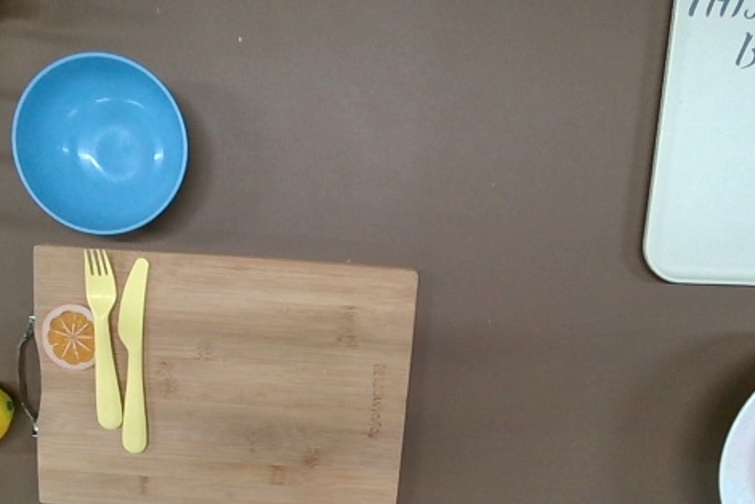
<question>How wide must the gripper open to fit around the orange at pixel [68, 326]? (Unit: inches) Reply in plain English.</question>
<answer>The orange at pixel [68, 326] measures 1.8 inches across.</answer>
<question>How far does the cutting board at pixel [278, 361] lie from the point of view of this shot? (Unit: inches) Reply in plain English.</question>
<answer>The cutting board at pixel [278, 361] is at a depth of 21.4 inches.</answer>
<question>What distance is the orange at pixel [68, 326] from the camera at? (Unit: inches) Reply in plain English.</question>
<answer>Measured from the camera, the orange at pixel [68, 326] is 21.1 inches away.</answer>
